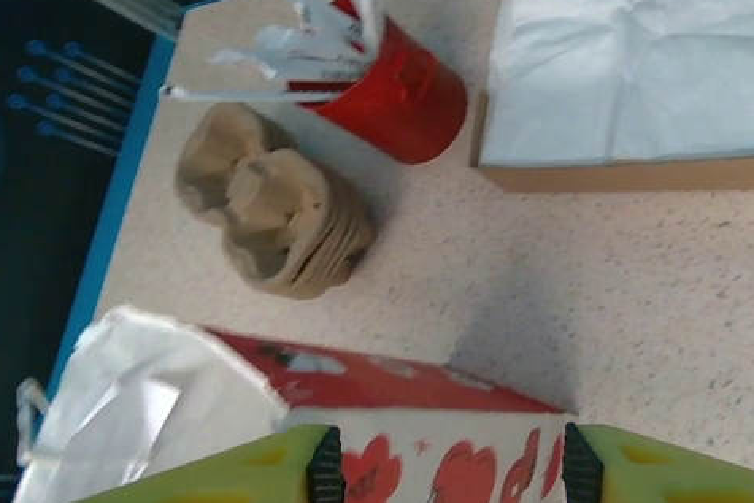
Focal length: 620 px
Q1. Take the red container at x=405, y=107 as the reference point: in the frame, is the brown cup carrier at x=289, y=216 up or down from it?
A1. down

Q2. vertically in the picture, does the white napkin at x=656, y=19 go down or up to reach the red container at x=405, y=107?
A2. down

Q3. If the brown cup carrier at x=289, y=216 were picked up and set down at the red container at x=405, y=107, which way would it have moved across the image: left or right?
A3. right

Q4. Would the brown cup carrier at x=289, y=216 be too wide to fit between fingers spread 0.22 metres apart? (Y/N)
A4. N

